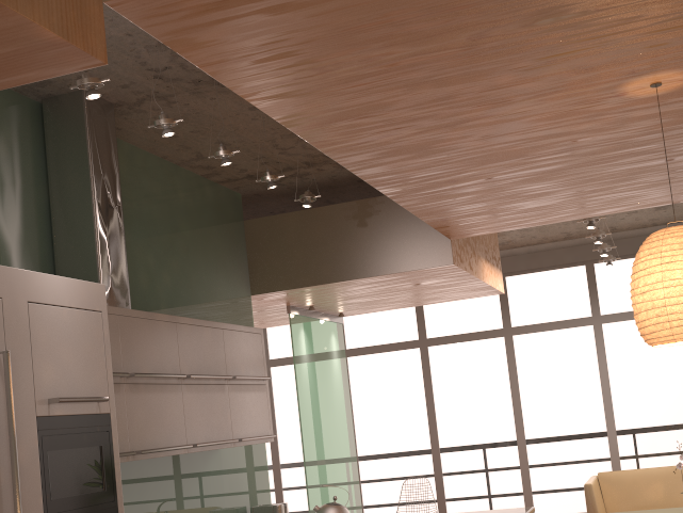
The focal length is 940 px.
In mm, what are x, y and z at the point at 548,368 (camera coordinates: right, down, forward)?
(2360, 1276, 10579)

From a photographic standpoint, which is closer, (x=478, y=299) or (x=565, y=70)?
(x=565, y=70)

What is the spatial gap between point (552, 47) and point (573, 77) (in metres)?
0.35

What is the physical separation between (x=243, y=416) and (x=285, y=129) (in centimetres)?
176

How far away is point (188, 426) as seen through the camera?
507 cm

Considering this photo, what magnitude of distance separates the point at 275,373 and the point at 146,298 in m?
6.16

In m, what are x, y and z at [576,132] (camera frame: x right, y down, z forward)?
(1.08, -0.56, 4.30)

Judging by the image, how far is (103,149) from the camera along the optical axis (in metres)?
4.94

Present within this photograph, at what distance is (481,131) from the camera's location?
4.14 metres

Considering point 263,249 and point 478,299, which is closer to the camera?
point 263,249

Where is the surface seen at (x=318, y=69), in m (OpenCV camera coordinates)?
(-0.08, -0.63, 3.26)

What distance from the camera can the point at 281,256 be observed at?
704 centimetres

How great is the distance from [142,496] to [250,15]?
3282 mm

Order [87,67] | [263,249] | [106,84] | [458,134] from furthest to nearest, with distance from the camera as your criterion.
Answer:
[263,249] > [106,84] > [458,134] > [87,67]

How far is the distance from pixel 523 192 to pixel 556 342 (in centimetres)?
556

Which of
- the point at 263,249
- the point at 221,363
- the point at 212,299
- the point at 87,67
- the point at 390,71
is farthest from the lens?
the point at 263,249

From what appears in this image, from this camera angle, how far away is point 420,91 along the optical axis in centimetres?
356

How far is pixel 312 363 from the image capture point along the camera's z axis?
8.15m

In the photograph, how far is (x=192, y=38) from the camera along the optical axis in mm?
2926

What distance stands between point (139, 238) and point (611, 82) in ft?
10.1

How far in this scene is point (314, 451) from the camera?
7.87 metres

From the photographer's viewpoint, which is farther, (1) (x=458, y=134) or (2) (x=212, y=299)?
(2) (x=212, y=299)

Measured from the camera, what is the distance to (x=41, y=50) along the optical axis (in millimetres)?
2487
